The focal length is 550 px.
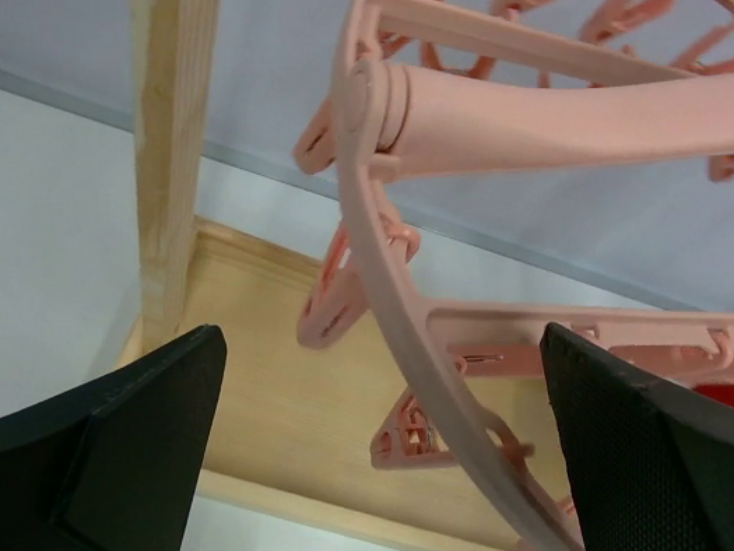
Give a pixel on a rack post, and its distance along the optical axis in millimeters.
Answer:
(178, 113), 217 millimeters

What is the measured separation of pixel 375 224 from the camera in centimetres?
14.3

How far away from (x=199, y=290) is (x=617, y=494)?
502 millimetres

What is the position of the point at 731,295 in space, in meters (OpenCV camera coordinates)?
(0.527, 0.029, 0.776)

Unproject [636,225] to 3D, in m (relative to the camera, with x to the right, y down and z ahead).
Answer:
(0.336, -0.062, 0.672)

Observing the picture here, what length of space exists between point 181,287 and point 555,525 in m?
0.356

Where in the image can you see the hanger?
[380,252]

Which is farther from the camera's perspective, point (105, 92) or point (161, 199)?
point (105, 92)

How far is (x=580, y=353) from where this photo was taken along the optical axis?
0.118m

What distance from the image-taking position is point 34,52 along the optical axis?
1.883 ft

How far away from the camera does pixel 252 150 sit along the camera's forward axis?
0.658 m

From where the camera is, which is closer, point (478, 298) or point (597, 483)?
point (597, 483)

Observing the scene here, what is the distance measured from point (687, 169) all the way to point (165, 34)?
57.2 cm

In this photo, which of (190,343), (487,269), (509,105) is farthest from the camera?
(487,269)

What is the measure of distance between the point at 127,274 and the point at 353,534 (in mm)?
326

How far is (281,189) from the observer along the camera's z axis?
2.115 ft

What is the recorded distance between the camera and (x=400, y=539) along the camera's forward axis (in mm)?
466

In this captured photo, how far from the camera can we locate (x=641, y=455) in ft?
0.290

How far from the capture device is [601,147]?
0.159 m
